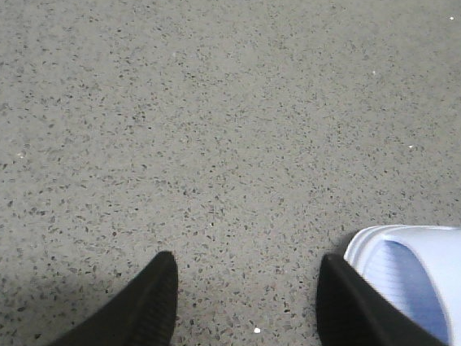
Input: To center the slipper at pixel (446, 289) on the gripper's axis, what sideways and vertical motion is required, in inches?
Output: To line the gripper up with the slipper at pixel (446, 289) in its own frame, it should move 4.1 inches to the right and 2.5 inches down.
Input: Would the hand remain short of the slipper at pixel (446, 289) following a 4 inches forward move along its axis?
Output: no
